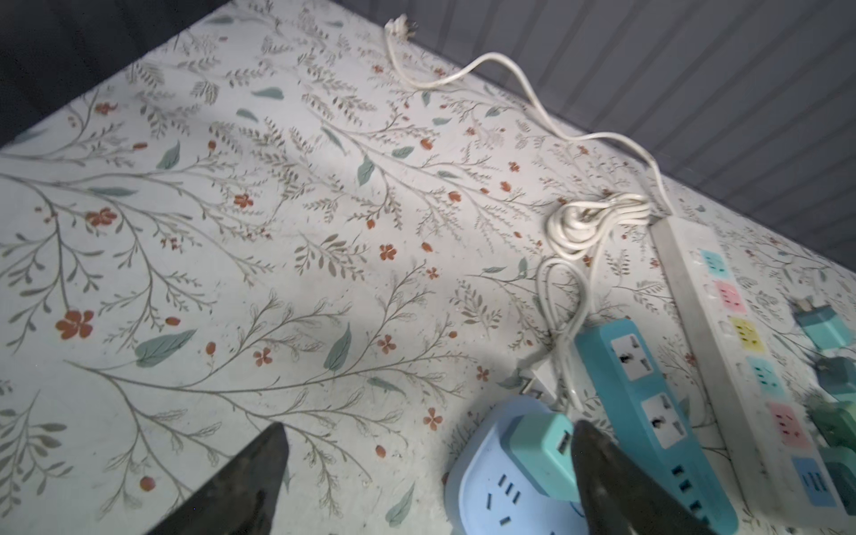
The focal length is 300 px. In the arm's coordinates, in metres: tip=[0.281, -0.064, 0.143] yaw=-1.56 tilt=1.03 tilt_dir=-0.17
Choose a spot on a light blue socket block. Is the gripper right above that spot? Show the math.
Light blue socket block: at (622, 394)
Spot straight below the gripper: (369, 451)
Error right in the image: about 0.206 m
Error up in the image: about 0.038 m
Image right, in the arm's axes = (cos(yaw), sin(yaw)) = (cos(-1.56), sin(-1.56)) = (0.011, -1.000)
Image up, in the arm's axes = (-sin(yaw), cos(yaw)) = (1.000, 0.011)
Move = error right * image right + error up * image up = 0.206 * (0.011, -1.000) + 0.038 * (1.000, 0.011) = (0.040, -0.206) m
Goal = tip + move = (0.281, -0.064) + (0.040, -0.206) = (0.321, -0.270) m
Length of the move = sqrt(0.040^2 + (-0.206)^2) = 0.210 m
Lined up (within 0.02 m)? 0.210 >= 0.02, so no
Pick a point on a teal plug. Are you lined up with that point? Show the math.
Teal plug: at (536, 441)
Spot straight below the gripper: (369, 451)
Error right in the image: about 0.088 m
Error up in the image: about 0.003 m
Image right, in the arm's axes = (cos(yaw), sin(yaw)) = (cos(-1.56), sin(-1.56)) = (0.011, -1.000)
Image up, in the arm's axes = (-sin(yaw), cos(yaw)) = (1.000, 0.011)
Move = error right * image right + error up * image up = 0.088 * (0.011, -1.000) + 0.003 * (1.000, 0.011) = (0.004, -0.088) m
Goal = tip + move = (0.281, -0.064) + (0.004, -0.088) = (0.285, -0.152) m
Length of the move = sqrt(0.004^2 + (-0.088)^2) = 0.088 m
Lined up (within 0.02 m)? 0.088 >= 0.02, so no
